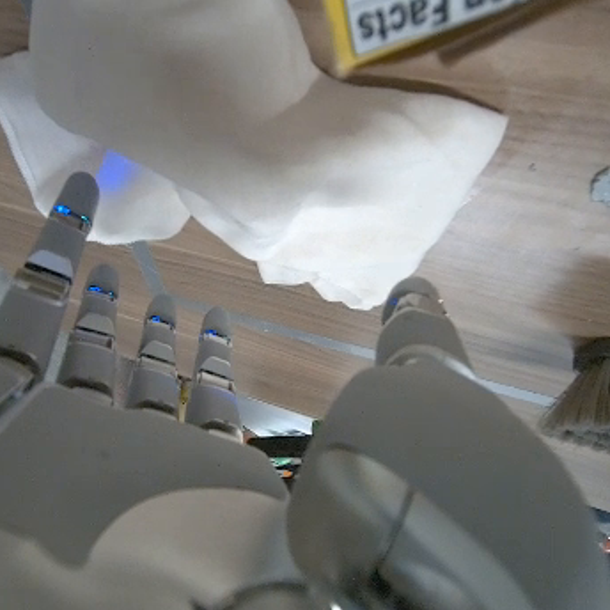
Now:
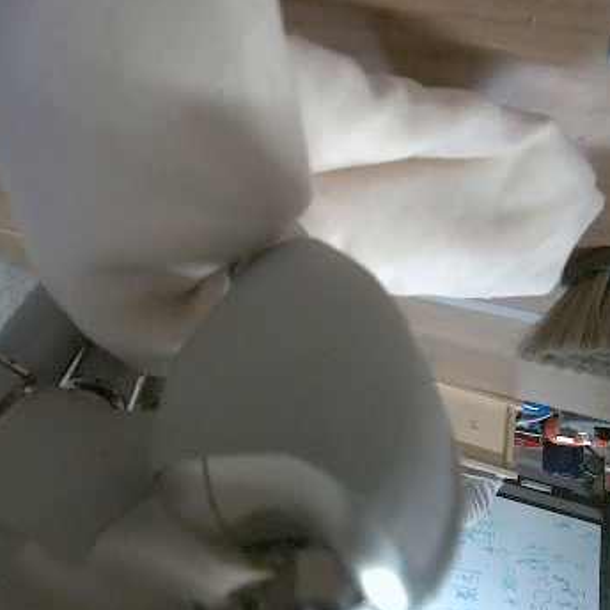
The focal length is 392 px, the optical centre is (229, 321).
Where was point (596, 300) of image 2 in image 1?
[605, 382]
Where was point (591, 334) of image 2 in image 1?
[603, 411]
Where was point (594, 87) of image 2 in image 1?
[582, 214]
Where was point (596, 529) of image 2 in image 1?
out of view
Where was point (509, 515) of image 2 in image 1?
out of view
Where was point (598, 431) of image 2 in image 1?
out of view
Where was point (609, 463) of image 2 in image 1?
out of view
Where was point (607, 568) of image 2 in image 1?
out of view
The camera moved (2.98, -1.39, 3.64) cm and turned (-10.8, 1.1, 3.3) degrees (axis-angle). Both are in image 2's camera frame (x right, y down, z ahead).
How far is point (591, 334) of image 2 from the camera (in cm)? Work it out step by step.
Match in image 1: (603, 411)
Lens distortion: small, but non-square pixels can throw off triangulation
Depth: about 19.8 cm
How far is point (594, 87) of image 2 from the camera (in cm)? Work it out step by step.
Match in image 1: (582, 214)
Lens distortion: small, but non-square pixels can throw off triangulation
Depth: about 13.9 cm
